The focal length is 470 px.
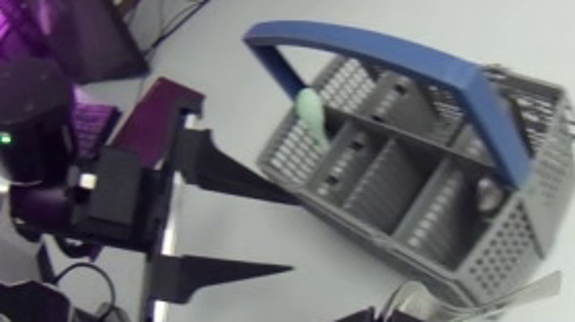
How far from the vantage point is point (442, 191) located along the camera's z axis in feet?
0.991

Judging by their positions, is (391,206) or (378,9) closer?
(391,206)

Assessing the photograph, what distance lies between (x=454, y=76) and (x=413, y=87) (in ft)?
0.630

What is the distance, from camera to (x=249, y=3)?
3.031 feet

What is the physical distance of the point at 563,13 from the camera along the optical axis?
1.452 feet

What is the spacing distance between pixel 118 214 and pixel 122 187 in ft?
0.059

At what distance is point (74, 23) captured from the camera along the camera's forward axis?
1.096m

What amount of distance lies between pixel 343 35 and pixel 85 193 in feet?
0.649

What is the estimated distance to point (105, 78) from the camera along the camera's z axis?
1.207 m

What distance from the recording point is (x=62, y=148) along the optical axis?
293 millimetres

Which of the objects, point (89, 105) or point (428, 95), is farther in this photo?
point (89, 105)

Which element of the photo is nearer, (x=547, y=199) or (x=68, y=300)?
(x=547, y=199)

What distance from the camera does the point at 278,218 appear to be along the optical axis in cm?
52.9

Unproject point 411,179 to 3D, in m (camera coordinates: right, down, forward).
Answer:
(0.097, 0.014, 0.356)

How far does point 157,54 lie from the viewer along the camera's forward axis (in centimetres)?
109.2

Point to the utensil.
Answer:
(497,296)

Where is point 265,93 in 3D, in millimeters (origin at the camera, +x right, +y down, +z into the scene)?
(-33, -99, 686)

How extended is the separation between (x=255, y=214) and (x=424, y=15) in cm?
33.4
